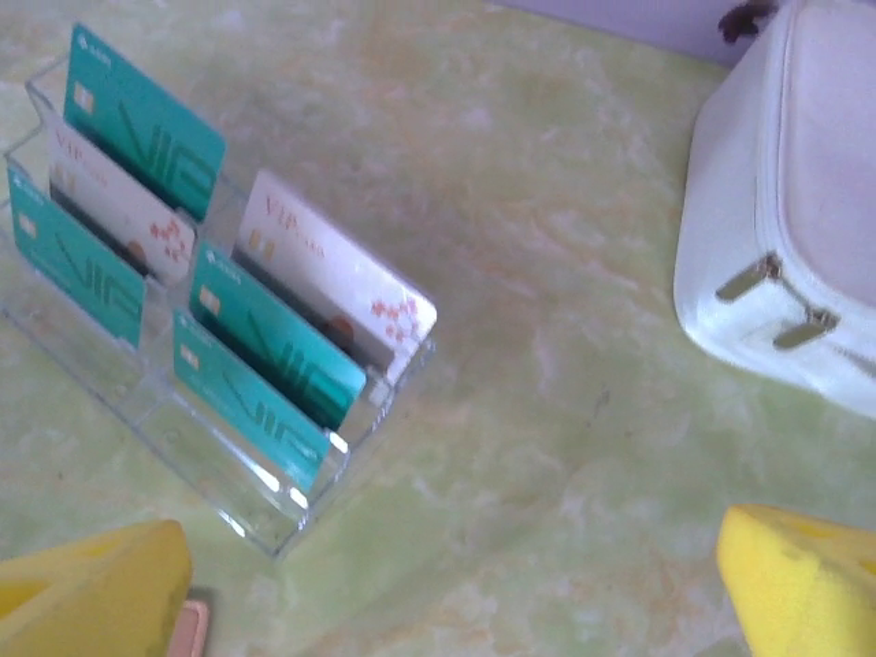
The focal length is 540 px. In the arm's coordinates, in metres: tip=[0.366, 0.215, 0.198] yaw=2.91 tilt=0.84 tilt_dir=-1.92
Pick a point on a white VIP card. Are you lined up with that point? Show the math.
White VIP card: pixel (363, 304)
Spot straight below the gripper: (402, 548)
Offset right in the picture ~ -0.020 m
Offset up in the picture ~ 0.085 m
Picture right, in the arm's axes = (cos(yaw), sin(yaw)) = (cos(2.91), sin(2.91)) = (-0.973, 0.230)
Picture up, in the arm's axes = (-sin(yaw), cos(yaw)) = (-0.230, -0.973)
Move = offset right * picture right + offset up * picture up = -0.020 * (-0.973, 0.230) + 0.085 * (-0.230, -0.973) = (0.000, -0.087) m
Goal = tip + move = (0.366, 0.215) + (0.000, -0.087) = (0.366, 0.128) m
Distance to move = sqrt(0.000**2 + (-0.087)**2) = 0.087 m
Lined up (within 0.02 m)? 0.087 >= 0.02, so no
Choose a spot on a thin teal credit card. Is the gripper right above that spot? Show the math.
Thin teal credit card: pixel (266, 418)
Spot straight below the gripper: (402, 548)
Offset right in the picture ~ -0.061 m
Offset up in the picture ~ 0.052 m
Picture right, in the arm's axes = (cos(yaw), sin(yaw)) = (cos(2.91), sin(2.91)) = (-0.973, 0.230)
Picture up, in the arm's axes = (-sin(yaw), cos(yaw)) = (-0.230, -0.973)
Move = offset right * picture right + offset up * picture up = -0.061 * (-0.973, 0.230) + 0.052 * (-0.230, -0.973) = (0.047, -0.065) m
Goal = tip + move = (0.366, 0.215) + (0.047, -0.065) = (0.413, 0.150) m
Distance to move = sqrt(0.047**2 + (-0.065)**2) = 0.080 m
Lined up (within 0.02 m)? 0.080 >= 0.02, so no
